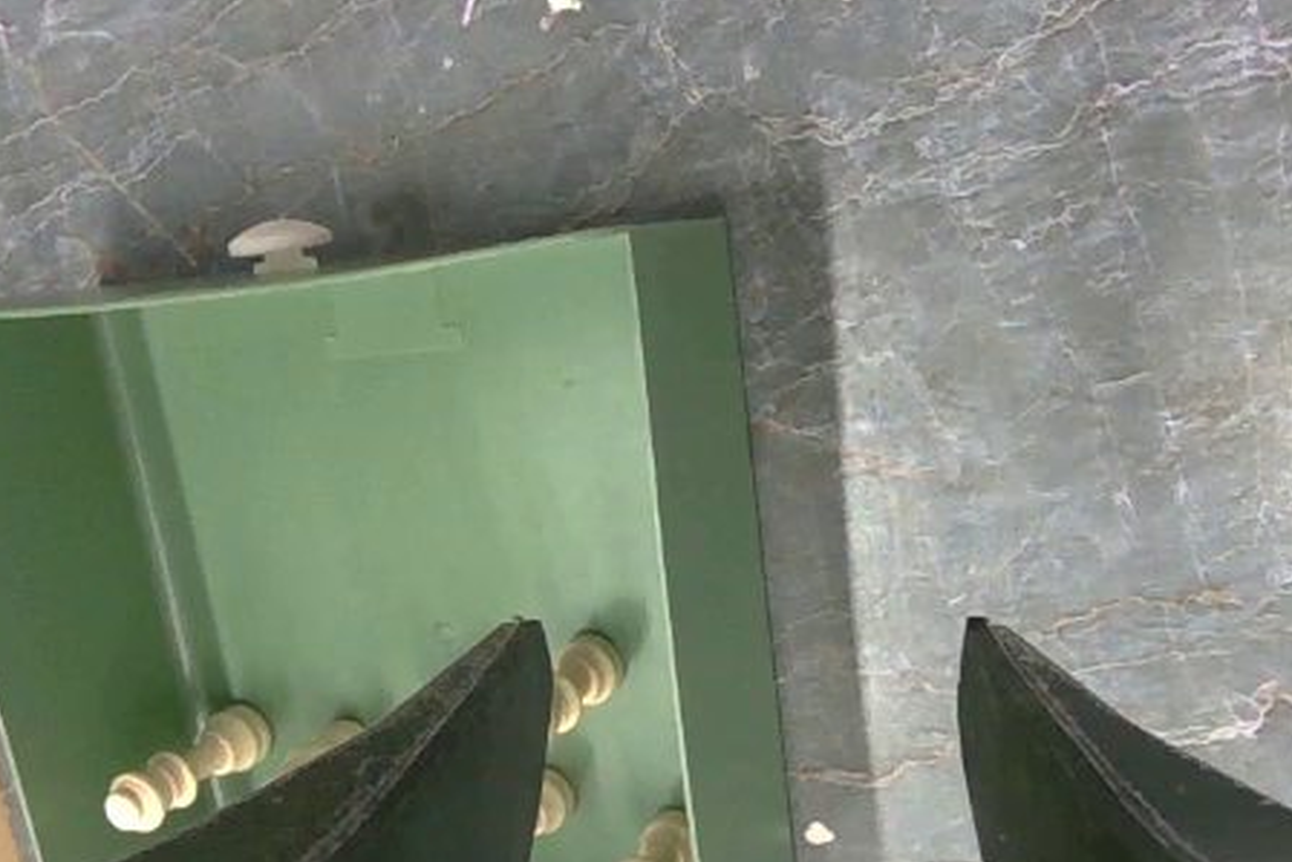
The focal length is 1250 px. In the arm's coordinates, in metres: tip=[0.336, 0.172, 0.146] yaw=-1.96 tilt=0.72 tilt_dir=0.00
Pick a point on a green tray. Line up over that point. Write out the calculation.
Green tray: at (419, 390)
Going straight down, the gripper lands at: (947, 451)
Offset right in the picture ≈ -0.131 m
Offset up in the picture ≈ 0.010 m
Picture right, in the arm's axes = (cos(yaw), sin(yaw)) = (cos(-1.96), sin(-1.96)) = (-0.379, -0.925)
Picture up, in the arm's axes = (-sin(yaw), cos(yaw)) = (0.925, -0.379)
Move = offset right · picture right + offset up · picture up = -0.131 · (-0.379, -0.925) + 0.010 · (0.925, -0.379) = (0.059, 0.117) m
Target = tip + move = (0.336, 0.172) + (0.059, 0.117) = (0.395, 0.289) m
Length of the move = √(0.059² + 0.117²) = 0.131 m
Already lined up (within 0.02 m)? 0.131 ≥ 0.02, so no
